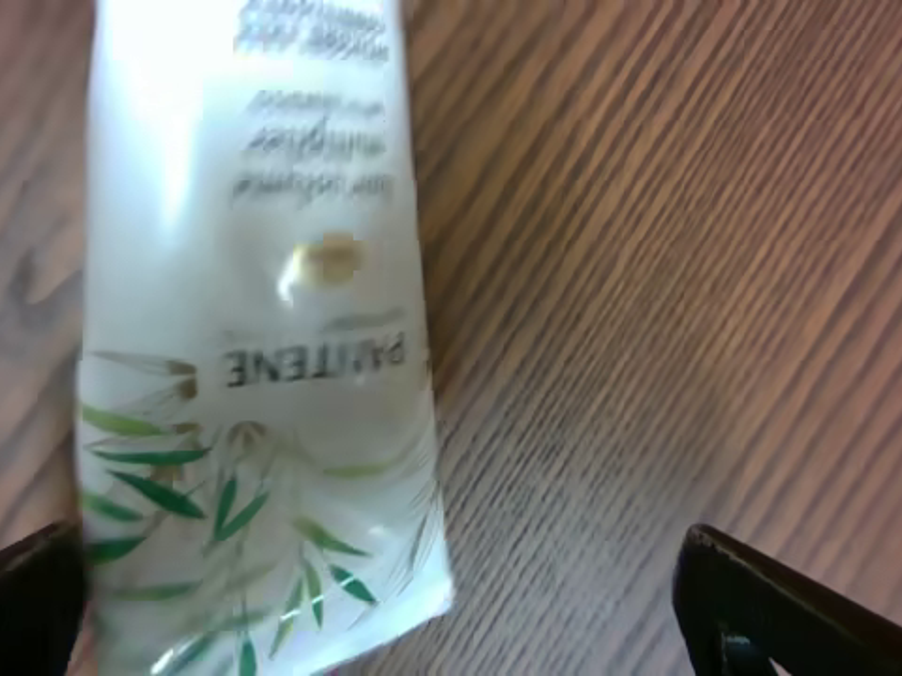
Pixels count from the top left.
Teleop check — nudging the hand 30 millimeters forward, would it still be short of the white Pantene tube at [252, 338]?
no
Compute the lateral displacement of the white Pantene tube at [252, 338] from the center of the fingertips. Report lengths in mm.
left 20 millimeters
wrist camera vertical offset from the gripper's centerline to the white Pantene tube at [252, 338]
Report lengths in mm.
up 30 millimeters
